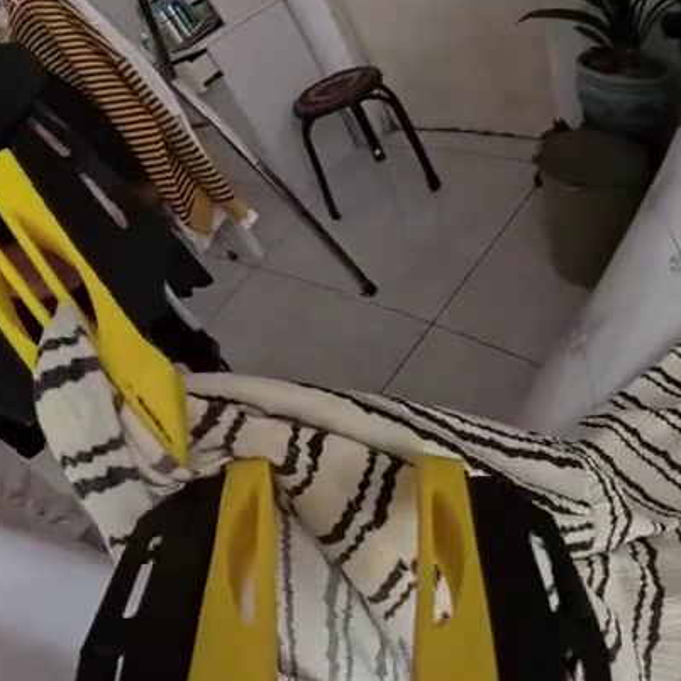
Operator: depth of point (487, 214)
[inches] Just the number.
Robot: 82.5
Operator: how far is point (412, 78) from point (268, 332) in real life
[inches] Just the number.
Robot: 60.2
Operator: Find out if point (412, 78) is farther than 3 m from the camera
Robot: no
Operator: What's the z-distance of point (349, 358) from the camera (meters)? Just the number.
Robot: 1.898
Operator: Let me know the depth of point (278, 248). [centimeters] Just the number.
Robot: 256.1
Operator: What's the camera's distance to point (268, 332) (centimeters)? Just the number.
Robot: 219.5
